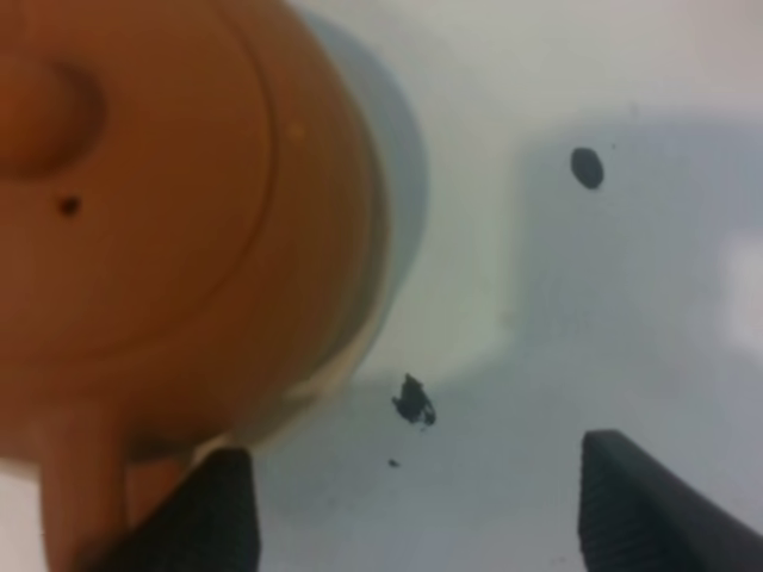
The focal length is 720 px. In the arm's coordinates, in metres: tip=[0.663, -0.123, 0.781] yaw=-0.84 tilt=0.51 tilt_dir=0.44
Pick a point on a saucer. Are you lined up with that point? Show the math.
Saucer: at (330, 377)
Spot straight below the gripper: (374, 448)
Error right in the image ≈ -0.009 m
Error up in the image ≈ 0.016 m
Image right, in the arm's axes = (cos(yaw), sin(yaw)) = (cos(-0.84), sin(-0.84)) = (0.667, -0.745)
Image up, in the arm's axes = (-sin(yaw), cos(yaw)) = (0.745, 0.667)
Move = error right * image right + error up * image up = -0.009 * (0.667, -0.745) + 0.016 * (0.745, 0.667) = (0.006, 0.017) m
New position = tip + move = (0.663, -0.123) + (0.006, 0.017) = (0.669, -0.106) m
Distance to move = sqrt(0.006^2 + 0.017^2) = 0.018 m
Lined up (within 0.02 m)? 0.018 < 0.02, so yes
